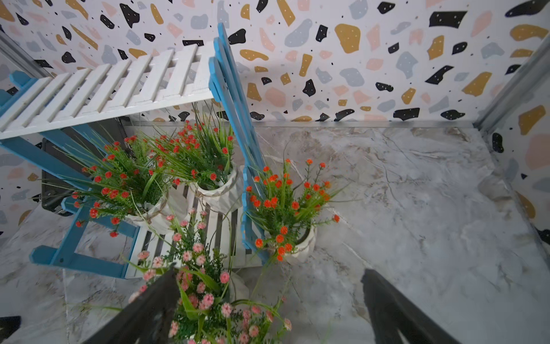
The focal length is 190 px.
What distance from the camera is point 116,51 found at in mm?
498

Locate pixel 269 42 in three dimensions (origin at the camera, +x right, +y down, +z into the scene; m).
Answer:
(-0.002, -0.261, 0.421)

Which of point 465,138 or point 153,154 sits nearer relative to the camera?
point 153,154

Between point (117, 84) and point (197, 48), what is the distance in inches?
4.24

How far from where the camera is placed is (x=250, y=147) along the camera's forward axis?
328 millimetres

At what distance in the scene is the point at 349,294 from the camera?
0.315m

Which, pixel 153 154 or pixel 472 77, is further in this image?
pixel 472 77

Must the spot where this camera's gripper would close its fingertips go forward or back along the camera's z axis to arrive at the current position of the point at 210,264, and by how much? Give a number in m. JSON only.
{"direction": "forward", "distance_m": 0.126}

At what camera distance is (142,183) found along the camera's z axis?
13.05 inches

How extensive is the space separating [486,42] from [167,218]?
657mm

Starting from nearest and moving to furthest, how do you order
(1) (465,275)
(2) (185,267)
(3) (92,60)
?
1. (2) (185,267)
2. (1) (465,275)
3. (3) (92,60)

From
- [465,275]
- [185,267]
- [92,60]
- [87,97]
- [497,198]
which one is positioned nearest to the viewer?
[185,267]

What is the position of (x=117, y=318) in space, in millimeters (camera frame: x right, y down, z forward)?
(-52, 46, 65)

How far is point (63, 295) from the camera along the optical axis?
15.50 inches

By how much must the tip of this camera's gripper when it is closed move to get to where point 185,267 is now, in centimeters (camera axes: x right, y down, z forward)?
(-9.3, 4.7, 11.4)

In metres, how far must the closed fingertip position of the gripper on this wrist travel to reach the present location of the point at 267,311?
0.140

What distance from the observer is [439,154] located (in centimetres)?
41.9

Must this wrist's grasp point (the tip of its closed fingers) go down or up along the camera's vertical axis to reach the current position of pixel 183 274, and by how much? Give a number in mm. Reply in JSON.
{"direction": "down", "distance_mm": 53}

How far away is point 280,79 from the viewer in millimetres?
483

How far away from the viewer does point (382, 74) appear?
42.9 centimetres

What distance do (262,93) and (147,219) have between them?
384 millimetres

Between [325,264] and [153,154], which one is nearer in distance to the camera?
[153,154]

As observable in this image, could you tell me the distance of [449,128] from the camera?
1.473 ft

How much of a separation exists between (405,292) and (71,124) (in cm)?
50.3

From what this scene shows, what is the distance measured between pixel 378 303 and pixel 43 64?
0.937 m

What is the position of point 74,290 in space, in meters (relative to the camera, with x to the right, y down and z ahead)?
(-0.404, 0.230, 0.396)

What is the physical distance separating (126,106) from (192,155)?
0.365 ft
